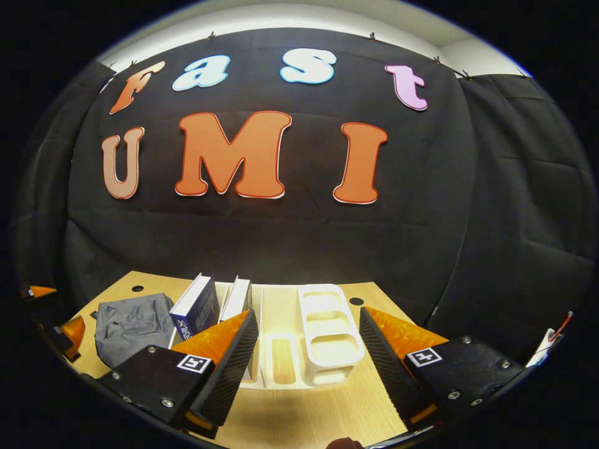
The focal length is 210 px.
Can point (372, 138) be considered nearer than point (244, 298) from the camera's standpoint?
No

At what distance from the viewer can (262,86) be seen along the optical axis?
47.2 cm

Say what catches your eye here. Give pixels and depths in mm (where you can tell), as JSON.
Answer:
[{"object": "bookshelf", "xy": [323, 330], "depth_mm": 335}, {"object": "schoolbag", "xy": [130, 324]}, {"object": "blue book", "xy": [196, 308], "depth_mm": 260}, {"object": "table", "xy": [299, 424]}]

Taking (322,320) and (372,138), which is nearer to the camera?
(322,320)

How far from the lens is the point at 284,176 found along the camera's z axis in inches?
23.12

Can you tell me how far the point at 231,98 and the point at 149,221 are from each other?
0.554 metres

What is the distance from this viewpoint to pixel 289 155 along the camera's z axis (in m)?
0.563

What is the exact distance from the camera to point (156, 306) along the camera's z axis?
0.447m

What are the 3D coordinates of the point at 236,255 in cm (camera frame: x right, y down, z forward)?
(-22.4, 12.3, 68.0)

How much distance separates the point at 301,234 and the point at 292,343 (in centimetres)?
38.8

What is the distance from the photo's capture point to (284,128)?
52.6 centimetres

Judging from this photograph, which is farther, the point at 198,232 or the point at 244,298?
the point at 198,232

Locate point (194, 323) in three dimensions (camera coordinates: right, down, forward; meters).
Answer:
(-0.162, 0.171, 0.242)

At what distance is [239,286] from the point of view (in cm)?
34.8

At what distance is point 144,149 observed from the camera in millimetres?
483

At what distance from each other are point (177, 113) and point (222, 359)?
2.345 feet

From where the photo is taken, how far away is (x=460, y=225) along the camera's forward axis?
27.26 inches

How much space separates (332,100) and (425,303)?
1.067 metres
